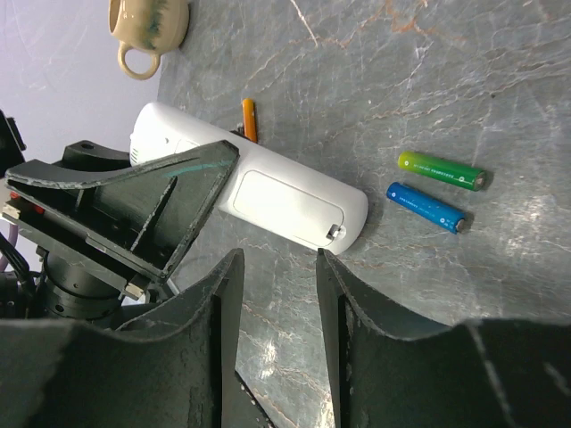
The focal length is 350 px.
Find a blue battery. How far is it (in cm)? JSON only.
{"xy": [451, 218], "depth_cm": 16.1}
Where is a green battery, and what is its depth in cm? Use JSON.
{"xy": [462, 176], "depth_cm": 15.8}
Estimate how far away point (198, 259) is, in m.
0.41
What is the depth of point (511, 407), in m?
0.03
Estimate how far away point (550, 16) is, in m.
0.14
